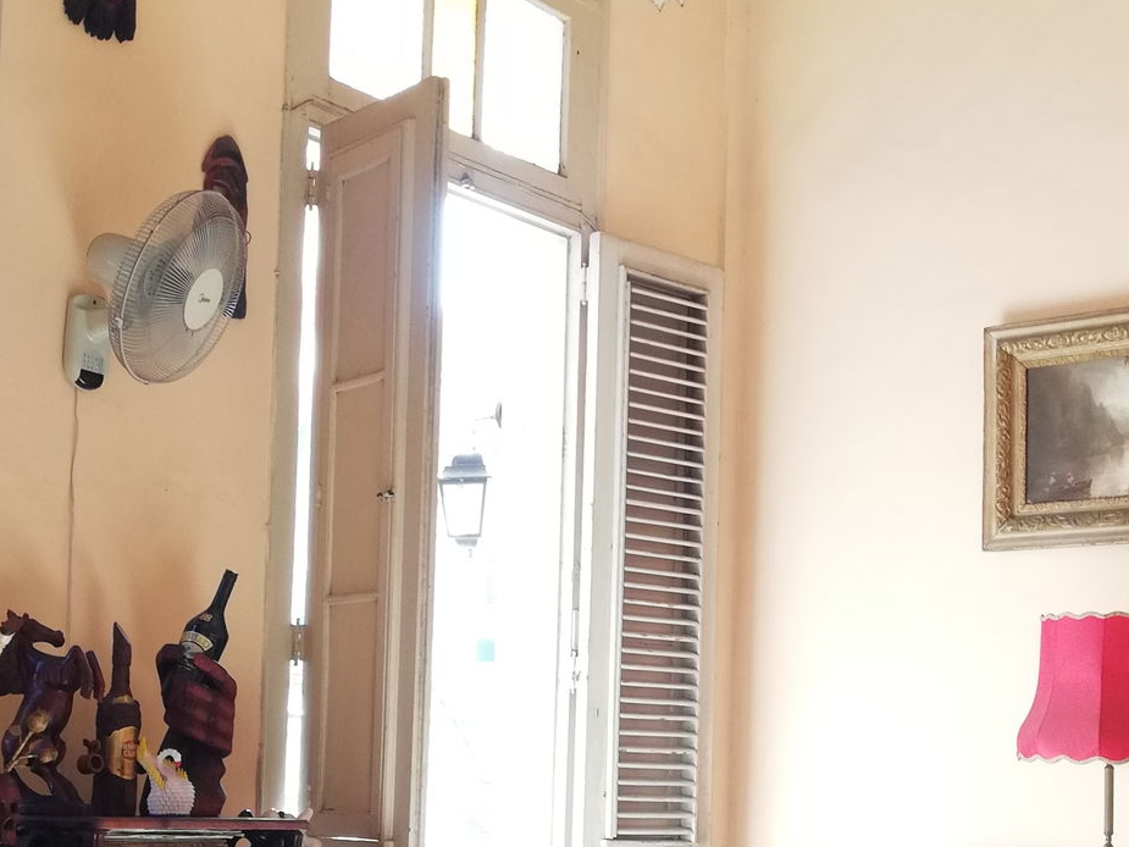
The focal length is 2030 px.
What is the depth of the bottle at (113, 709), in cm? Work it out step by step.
Edges: (117, 624), (106, 816)
Real size ≈ 38.1 cm
Size in pixels = sqrt((117 - 106)^2 + (816 - 624)^2) = 192 px
Depth = focal length * real size / size in pixels = 2030 * 38.1 / 192 = 402.8 cm
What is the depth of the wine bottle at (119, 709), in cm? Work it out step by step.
Edges: (119, 626), (109, 816)
Real size ≈ 37.7 cm
Size in pixels = sqrt((119 - 109)^2 + (816 - 626)^2) = 190 px
Depth = focal length * real size / size in pixels = 2030 * 37.7 / 190 = 402.8 cm
